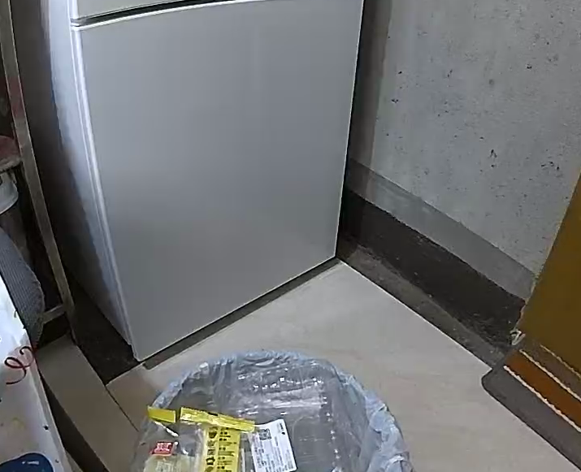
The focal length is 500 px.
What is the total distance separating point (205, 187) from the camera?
786 millimetres

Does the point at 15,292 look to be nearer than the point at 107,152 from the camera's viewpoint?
Yes

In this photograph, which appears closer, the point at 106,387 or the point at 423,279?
the point at 106,387

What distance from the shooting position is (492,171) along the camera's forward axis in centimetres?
85.0

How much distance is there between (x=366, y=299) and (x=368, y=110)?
15.70 inches

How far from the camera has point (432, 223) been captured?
39.21 inches

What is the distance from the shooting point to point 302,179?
3.066ft

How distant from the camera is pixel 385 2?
881mm

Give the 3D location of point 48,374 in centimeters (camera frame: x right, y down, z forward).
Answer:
(-46.7, 24.1, 85.1)

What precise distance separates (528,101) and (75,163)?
71.0cm

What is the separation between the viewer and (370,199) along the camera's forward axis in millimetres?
1103

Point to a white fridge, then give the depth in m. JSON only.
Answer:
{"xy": [209, 73], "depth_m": 0.689}

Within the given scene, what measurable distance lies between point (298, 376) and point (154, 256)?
0.35m

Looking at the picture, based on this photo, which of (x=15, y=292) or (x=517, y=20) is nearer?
(x=15, y=292)

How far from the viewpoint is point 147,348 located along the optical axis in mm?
853

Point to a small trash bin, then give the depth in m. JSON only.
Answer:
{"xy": [365, 445], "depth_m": 0.467}

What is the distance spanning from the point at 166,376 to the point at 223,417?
1.425ft

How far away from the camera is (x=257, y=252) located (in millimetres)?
942

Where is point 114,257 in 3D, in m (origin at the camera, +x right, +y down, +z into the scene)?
(-0.263, 0.023, 0.725)
